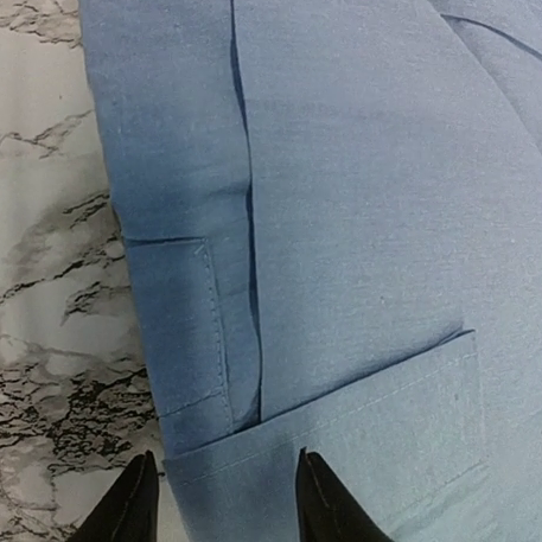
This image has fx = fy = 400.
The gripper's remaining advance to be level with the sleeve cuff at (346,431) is 1.8 centimetres.
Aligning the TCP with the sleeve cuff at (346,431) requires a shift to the right.
